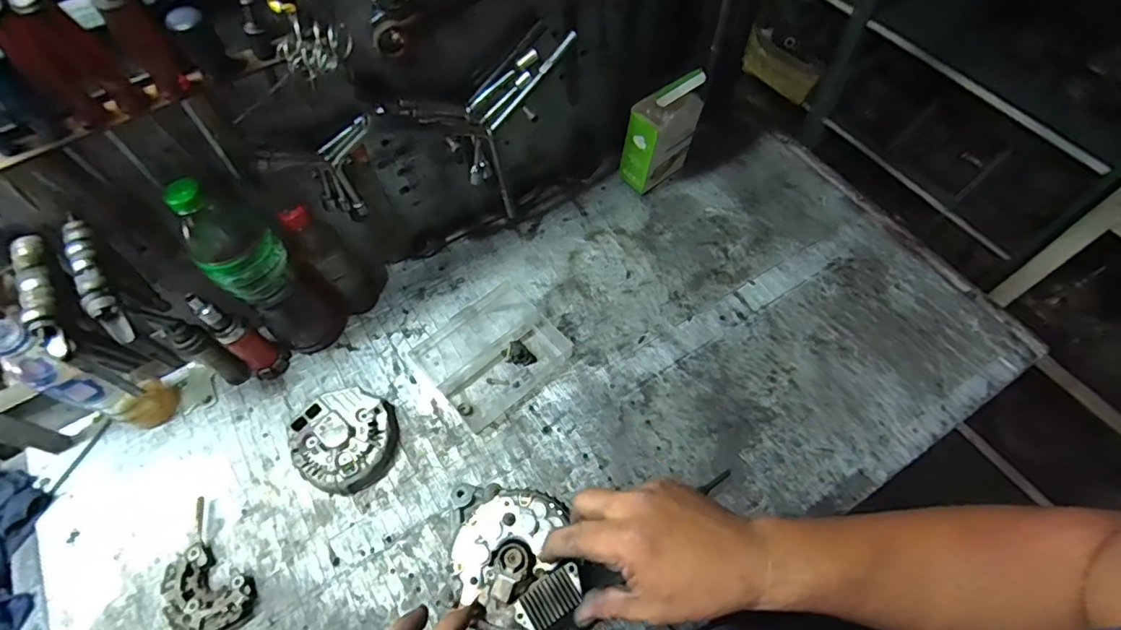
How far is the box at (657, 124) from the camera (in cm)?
74.6
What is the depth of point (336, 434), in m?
0.595
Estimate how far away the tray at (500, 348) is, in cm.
67.5
